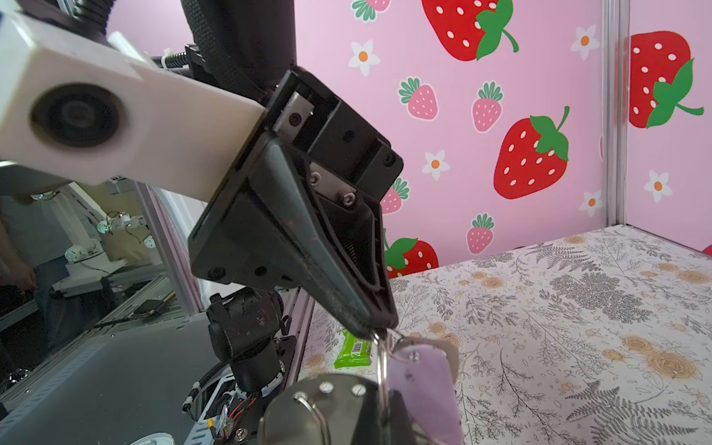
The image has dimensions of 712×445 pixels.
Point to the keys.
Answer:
[425, 396]

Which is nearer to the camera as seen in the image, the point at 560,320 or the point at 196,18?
the point at 196,18

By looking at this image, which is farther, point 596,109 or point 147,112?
point 596,109

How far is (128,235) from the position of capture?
47.67 inches

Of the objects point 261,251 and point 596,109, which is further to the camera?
point 596,109

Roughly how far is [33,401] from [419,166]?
82.7 centimetres

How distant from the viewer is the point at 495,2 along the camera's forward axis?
2.142ft

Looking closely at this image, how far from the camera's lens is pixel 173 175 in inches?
5.56

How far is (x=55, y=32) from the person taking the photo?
0.095 m

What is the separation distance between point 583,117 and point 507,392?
62.7 cm

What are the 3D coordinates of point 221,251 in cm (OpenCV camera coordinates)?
(-6.0, 1.3, 15.5)

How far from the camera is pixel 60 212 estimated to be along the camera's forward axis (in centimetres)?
118.1

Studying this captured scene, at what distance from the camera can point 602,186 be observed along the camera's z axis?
0.733 m

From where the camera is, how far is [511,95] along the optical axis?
691mm

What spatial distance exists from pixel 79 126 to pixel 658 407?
490 mm

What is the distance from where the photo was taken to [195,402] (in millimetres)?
493

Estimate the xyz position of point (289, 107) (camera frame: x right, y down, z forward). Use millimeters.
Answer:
(-29, -48, 150)

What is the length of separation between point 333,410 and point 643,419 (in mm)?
388
